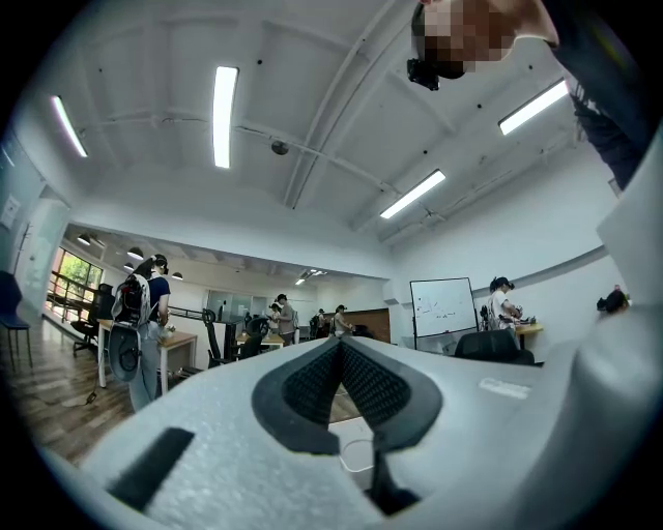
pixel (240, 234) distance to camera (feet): 8.1
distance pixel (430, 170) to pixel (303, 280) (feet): 15.2
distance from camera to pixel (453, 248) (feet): 8.5
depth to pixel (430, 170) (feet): 6.9
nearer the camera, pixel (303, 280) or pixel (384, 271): pixel (384, 271)
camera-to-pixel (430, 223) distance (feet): 10.0
